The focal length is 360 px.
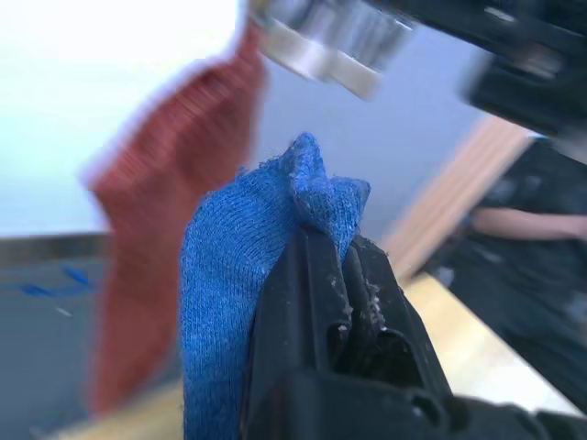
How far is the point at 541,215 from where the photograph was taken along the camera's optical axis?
89.8cm

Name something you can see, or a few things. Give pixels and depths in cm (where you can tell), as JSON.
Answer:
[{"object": "rust-red sock", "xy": [166, 203]}, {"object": "blue sock", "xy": [233, 302], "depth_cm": 8.7}]

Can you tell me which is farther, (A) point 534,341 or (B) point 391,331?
(A) point 534,341

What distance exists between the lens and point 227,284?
0.297 feet

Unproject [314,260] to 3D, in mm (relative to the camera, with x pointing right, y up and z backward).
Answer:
(4, -8, -73)

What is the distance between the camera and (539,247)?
898 mm

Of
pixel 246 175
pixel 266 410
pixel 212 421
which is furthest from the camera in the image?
pixel 246 175

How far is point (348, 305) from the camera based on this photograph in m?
0.063

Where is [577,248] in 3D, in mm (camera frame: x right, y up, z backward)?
(713, -71, -882)

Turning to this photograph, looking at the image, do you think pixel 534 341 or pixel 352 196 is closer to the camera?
pixel 352 196

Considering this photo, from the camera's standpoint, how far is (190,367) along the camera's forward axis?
0.260ft

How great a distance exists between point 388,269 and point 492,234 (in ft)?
3.232

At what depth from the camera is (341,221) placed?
88mm

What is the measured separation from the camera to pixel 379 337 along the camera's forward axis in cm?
6.2

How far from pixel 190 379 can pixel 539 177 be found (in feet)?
3.417

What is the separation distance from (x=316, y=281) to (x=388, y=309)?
0.047ft

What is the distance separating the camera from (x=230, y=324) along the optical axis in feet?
0.275

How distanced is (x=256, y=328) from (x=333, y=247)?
2.6 centimetres
